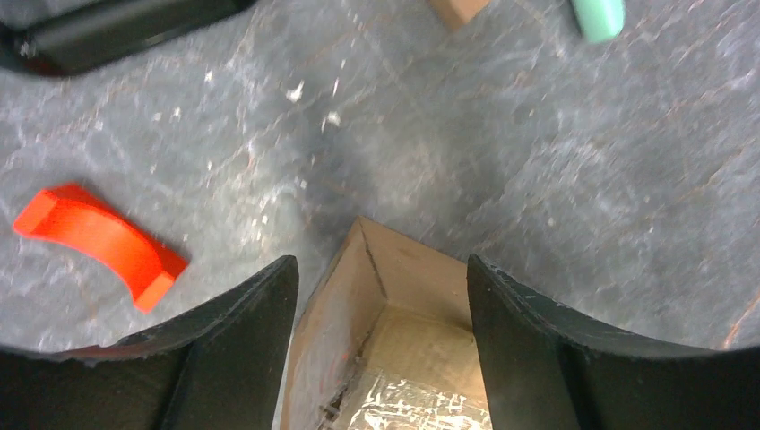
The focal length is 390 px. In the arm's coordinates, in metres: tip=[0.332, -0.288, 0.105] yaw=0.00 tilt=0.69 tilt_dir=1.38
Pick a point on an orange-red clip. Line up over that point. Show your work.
Orange-red clip: at (67, 219)
Going straight down, the gripper lands at: (361, 222)
Error right in the picture ~ -0.152 m
Error up in the picture ~ 0.008 m
Picture right, in the arm's axes = (cos(yaw), sin(yaw)) = (cos(0.00), sin(0.00)) = (1.000, 0.000)
Picture up, in the arm's axes = (-sin(yaw), cos(yaw)) = (0.000, 1.000)
Move = error right * picture right + error up * picture up = -0.152 * (1.000, 0.000) + 0.008 * (0.000, 1.000) = (-0.152, 0.008) m
New position = tip + move = (0.332, -0.288) + (-0.152, 0.008) = (0.180, -0.280) m
Length of the move = sqrt((-0.152)**2 + 0.008**2) = 0.152 m
Lined up already (within 0.02 m)? 0.152 >= 0.02, so no
